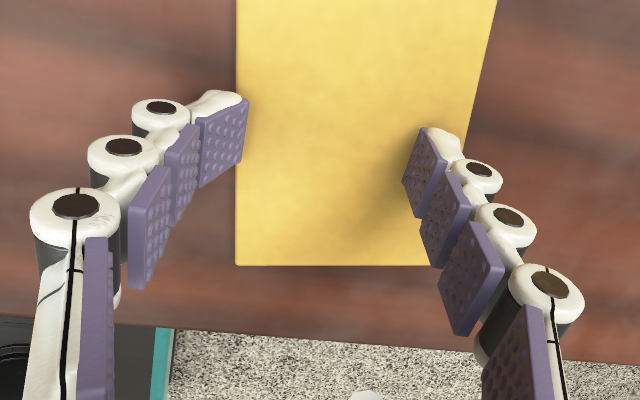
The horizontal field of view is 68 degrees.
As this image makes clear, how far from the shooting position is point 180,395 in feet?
4.19

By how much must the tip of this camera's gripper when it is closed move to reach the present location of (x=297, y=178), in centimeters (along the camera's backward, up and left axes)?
(-1.8, -0.5, 0.7)

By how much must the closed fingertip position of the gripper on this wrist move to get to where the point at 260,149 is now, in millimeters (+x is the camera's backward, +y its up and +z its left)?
(-11, 4, 19)

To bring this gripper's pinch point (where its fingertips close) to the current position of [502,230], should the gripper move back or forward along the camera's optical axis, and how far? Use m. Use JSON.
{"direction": "back", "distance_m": 0.035}

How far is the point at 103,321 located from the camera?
0.228ft

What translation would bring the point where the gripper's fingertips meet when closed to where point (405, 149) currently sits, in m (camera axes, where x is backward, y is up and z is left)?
(-0.018, 0.005, -0.030)

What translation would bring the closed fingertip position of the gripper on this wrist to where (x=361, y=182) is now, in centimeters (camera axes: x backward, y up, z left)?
(-2.2, -0.6, -1.5)

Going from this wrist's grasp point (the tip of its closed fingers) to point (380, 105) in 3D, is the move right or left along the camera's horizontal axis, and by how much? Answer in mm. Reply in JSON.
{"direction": "right", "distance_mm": 21}

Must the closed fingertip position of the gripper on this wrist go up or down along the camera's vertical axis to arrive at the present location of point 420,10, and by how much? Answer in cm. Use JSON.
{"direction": "up", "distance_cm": 4.5}

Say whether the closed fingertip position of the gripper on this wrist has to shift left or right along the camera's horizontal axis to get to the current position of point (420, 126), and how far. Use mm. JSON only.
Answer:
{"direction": "right", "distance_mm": 35}

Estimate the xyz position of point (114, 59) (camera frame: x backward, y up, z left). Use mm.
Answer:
(-145, 43, 62)

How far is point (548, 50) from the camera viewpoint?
0.16 m

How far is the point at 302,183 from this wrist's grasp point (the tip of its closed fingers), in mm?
21

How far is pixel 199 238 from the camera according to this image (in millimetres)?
177

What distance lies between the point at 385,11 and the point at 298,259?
93mm

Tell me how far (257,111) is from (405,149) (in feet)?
0.17

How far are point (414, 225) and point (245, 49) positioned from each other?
0.290ft

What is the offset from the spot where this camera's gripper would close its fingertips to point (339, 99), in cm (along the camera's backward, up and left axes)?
(-0.7, 2.0, -0.7)

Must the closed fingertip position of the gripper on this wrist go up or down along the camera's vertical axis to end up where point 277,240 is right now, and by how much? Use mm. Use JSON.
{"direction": "down", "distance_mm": 28}

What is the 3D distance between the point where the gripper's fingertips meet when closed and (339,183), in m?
0.02
